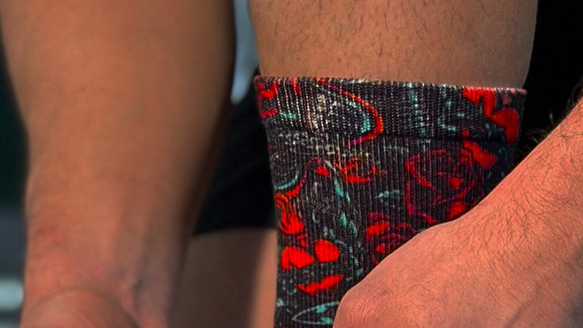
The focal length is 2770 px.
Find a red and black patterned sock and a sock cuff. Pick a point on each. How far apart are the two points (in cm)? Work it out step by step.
Red and black patterned sock: at (369, 216), depth: about 109.7 cm
Sock cuff: at (387, 110), depth: about 108.5 cm
Difference in the image plane: about 4.2 cm
Depth difference = 109.7 - 108.5 = 1.2 cm
Distance = sqrt(difference in the image plane^2 + depth difference^2) = sqrt(4.2^2 + 1.2^2) = 4.4 cm
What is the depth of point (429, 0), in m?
1.080
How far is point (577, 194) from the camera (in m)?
1.002
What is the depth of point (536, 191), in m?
1.004
